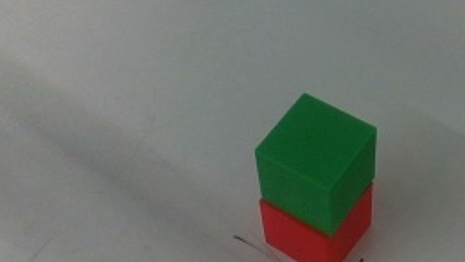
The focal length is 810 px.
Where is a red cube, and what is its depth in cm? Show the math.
Pixel: (318, 237)
Edges: (265, 243), (367, 230)
Size in pixels = sqrt((367 - 265)^2 + (243 - 230)^2) = 103 px
Real size ≈ 6.5 cm
Depth = focal length * real size / size in pixels = 810 * 6.5 / 103 = 51.1 cm
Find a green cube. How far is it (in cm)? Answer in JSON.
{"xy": [316, 157], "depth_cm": 43.6}
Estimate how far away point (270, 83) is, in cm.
59.7
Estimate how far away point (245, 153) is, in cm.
56.2
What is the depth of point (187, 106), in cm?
58.6
